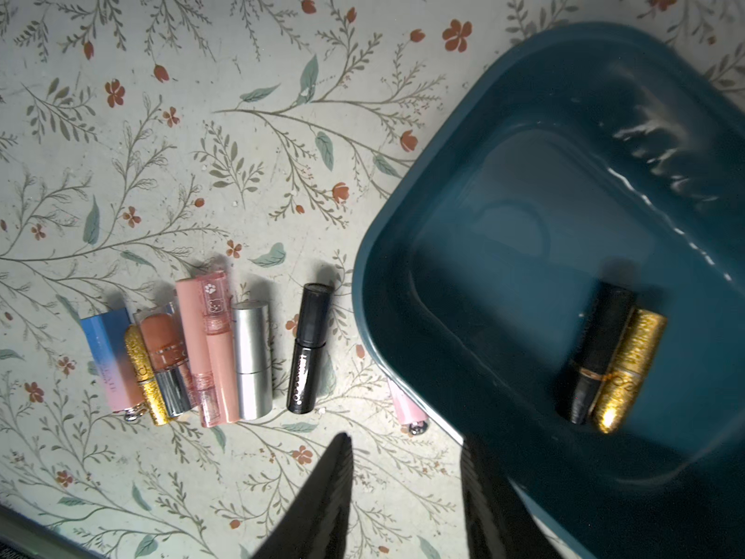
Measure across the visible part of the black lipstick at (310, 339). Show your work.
Real size ≈ 8.5 cm
Edges: (299, 413), (319, 283)
Size in the image = √((319 − 299)² + (413 − 283)²) = 132 px
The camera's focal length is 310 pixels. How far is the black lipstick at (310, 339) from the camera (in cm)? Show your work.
Distance from the camera = focal length × real size ÷ size in the image = 310 × 8.5 ÷ 132 = 20.0 cm
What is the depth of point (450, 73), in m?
0.185
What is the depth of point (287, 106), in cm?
20.2
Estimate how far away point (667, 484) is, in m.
0.196
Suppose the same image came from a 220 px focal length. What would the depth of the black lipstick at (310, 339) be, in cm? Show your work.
Distance from the camera = focal length × real size ÷ size in the image = 220 × 8.5 ÷ 132 = 14.2 cm
